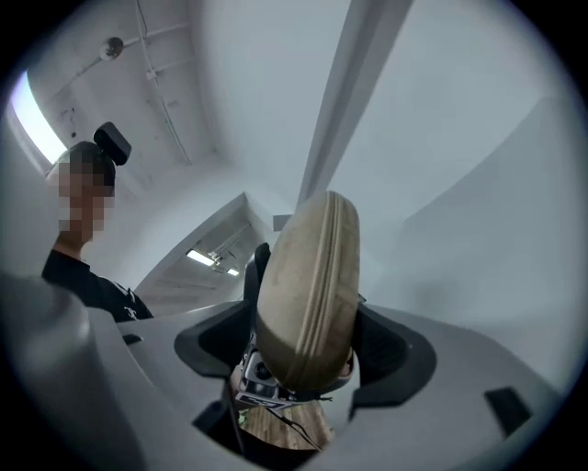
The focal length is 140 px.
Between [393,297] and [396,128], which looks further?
[396,128]

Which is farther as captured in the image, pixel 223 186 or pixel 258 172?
pixel 223 186

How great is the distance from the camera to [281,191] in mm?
1351

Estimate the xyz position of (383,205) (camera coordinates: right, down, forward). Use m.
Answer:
(0.598, -0.205, 0.850)

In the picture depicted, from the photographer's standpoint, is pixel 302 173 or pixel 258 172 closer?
pixel 302 173

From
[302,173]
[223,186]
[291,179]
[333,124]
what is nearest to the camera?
[333,124]

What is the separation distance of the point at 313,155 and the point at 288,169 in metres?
0.259

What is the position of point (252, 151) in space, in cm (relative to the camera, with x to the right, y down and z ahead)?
(-43.0, -82.2, 120.1)

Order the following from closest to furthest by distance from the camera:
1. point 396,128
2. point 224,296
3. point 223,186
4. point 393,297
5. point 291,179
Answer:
point 393,297 → point 396,128 → point 291,179 → point 223,186 → point 224,296

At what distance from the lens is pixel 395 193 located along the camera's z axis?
28.72 inches

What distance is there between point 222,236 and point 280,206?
2.904m

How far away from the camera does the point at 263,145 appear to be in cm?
103.7

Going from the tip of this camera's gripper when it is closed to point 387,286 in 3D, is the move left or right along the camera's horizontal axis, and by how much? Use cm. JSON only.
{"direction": "right", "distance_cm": 39.3}

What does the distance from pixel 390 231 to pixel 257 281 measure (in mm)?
1116

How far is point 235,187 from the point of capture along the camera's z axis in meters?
1.612

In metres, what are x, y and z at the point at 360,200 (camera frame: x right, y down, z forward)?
(0.479, -0.264, 0.962)

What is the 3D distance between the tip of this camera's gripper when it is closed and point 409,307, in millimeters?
444

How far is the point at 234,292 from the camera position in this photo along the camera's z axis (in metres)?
5.490

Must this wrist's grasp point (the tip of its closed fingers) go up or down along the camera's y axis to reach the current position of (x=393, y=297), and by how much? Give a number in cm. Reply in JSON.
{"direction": "down", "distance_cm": 17.5}

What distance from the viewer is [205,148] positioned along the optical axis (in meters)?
1.657

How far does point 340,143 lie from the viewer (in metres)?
0.754

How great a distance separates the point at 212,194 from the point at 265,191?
0.695 metres

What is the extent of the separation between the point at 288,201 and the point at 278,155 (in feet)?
1.633

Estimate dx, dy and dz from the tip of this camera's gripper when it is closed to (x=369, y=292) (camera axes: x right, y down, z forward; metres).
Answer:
(0.850, 0.595, 1.313)

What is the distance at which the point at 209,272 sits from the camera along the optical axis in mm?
4704

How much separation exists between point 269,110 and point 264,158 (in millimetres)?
463

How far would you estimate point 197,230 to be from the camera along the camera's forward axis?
1407 millimetres
